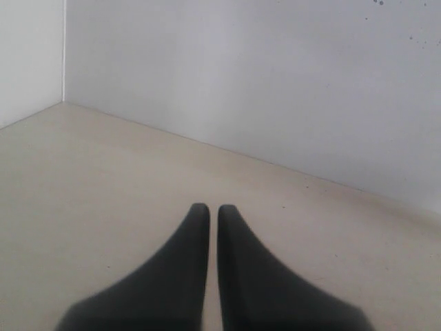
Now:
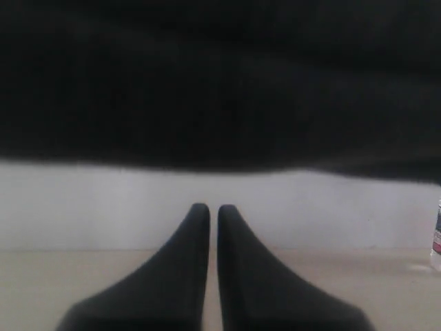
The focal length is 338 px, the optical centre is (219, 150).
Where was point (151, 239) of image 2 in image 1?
[221, 137]
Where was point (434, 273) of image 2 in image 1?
out of view
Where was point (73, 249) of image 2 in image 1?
[143, 123]
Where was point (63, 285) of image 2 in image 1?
[130, 154]
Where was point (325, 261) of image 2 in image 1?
[406, 217]
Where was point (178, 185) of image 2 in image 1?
[267, 87]
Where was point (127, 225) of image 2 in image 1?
[201, 115]
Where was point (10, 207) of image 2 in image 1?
[92, 64]
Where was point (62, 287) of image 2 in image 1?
[128, 155]
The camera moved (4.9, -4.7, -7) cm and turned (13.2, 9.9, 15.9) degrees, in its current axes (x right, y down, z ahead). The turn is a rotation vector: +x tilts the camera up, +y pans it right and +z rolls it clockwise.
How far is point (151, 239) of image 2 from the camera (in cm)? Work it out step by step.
Same point in image 1: (221, 137)
Lens distortion: small
With the camera's turn undone = (221, 137) rotated by (-13.2, -9.9, -15.9) degrees = (169, 223)
Shift in x = 169 - 151 = 18 px
Pixels from centre = 169 - 219 = -50 px
Depth = (focal length * move right - pixels from centre * move ahead) / shift = (338 * 4.9 - (-50) * (-7)) / 18 = (1656.2 - 350) / 18 = 1306.2 / 18 = 72.6 cm
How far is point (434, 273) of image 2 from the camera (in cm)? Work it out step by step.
Same point in image 1: out of view, so can't triangulate
Depth by eye ≈ 64.9 cm
